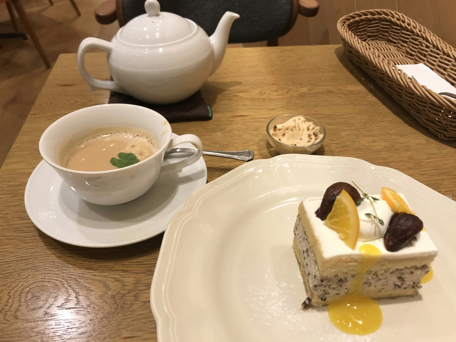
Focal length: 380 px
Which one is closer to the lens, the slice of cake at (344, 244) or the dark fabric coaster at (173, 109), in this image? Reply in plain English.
The slice of cake is closer to the camera.

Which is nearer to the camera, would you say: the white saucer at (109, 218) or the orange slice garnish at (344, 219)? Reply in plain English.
I'd say the orange slice garnish.

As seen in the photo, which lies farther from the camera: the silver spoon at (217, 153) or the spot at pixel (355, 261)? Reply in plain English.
The silver spoon at (217, 153) is more distant.

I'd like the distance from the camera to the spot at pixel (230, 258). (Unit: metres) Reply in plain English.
0.279 m from the camera.

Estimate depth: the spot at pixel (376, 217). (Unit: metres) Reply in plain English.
Roughly 0.252 m from the viewpoint.

